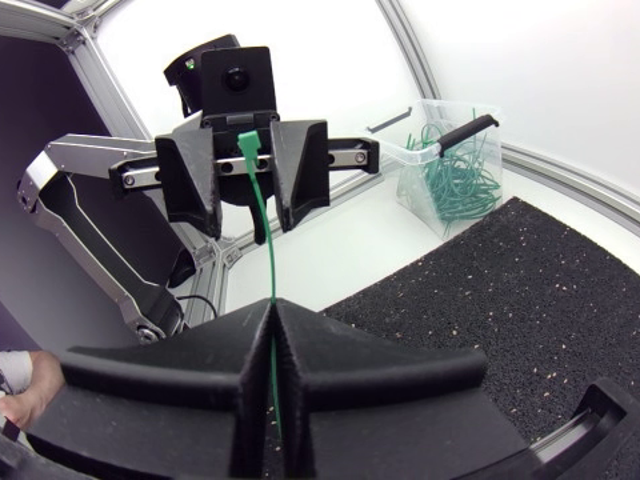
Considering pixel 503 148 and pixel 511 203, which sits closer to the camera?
pixel 511 203

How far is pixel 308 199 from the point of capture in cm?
16.4

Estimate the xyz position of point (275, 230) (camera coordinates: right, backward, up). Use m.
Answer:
(-0.117, -0.789, 0.026)

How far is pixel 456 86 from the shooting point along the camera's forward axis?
0.621 metres

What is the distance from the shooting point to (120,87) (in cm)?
55.5

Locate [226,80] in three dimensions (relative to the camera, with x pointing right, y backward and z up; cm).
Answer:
(-5.5, -15.9, 9.7)

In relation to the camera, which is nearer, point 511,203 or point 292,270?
point 511,203

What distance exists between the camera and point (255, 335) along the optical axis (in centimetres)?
6.6

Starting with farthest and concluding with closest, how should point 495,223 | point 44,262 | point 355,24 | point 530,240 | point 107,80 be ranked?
point 44,262
point 355,24
point 107,80
point 495,223
point 530,240

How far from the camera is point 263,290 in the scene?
2.020ft

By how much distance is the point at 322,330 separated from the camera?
6.8 centimetres

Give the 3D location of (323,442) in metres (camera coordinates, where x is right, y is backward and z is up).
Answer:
(0.001, -0.035, -0.028)

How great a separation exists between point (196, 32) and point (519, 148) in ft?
2.551

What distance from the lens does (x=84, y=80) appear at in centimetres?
49.7

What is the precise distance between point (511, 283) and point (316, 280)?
1.132 ft

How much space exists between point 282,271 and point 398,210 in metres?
0.282

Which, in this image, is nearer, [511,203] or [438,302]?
[438,302]

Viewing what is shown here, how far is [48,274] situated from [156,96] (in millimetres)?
1105

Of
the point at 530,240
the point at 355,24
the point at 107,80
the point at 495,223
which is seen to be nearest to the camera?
the point at 530,240

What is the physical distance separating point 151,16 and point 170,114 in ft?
0.895

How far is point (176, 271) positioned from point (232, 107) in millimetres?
804

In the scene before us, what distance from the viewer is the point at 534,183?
0.478 m

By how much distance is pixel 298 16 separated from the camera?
0.587 m
